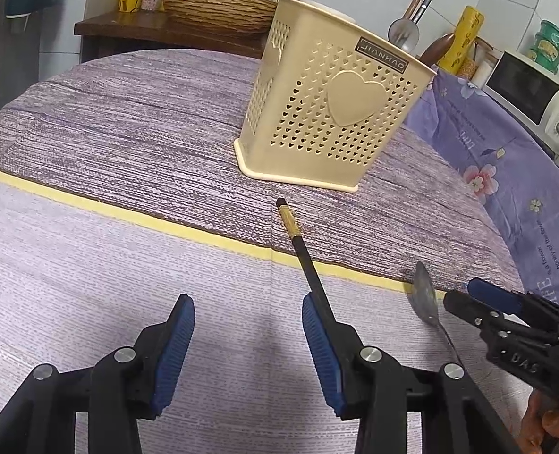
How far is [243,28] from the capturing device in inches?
26.46

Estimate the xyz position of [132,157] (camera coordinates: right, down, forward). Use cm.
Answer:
(-12.3, -5.9, 21.7)

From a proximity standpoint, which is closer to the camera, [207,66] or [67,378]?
[67,378]

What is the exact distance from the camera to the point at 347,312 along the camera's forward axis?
19.3 centimetres

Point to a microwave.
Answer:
(531,94)

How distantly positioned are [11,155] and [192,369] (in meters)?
0.23

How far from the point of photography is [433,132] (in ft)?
2.97

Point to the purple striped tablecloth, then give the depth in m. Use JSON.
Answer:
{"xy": [106, 287], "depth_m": 0.139}

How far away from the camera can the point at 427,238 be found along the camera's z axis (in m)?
0.31

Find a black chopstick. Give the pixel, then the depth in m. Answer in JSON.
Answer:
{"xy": [297, 240], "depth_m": 0.216}

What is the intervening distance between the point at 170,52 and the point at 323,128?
0.39 meters

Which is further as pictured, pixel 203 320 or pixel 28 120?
pixel 28 120

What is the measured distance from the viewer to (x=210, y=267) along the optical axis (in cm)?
17.7

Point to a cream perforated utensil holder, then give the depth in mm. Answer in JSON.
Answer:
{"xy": [333, 113], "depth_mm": 220}

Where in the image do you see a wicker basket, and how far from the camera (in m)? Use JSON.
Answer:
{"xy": [215, 6], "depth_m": 0.589}

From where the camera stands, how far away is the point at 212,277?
0.17 meters

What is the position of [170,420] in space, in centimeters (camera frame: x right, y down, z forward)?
(-4.9, 9.2, 10.8)

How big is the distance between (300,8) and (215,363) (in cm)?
22.2

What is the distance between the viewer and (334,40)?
0.17 metres

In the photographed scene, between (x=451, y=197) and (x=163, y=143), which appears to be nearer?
(x=163, y=143)

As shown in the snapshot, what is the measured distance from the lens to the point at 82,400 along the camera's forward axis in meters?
0.06

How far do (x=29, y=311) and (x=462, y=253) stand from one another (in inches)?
16.82

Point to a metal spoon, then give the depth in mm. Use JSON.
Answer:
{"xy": [425, 297], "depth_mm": 219}
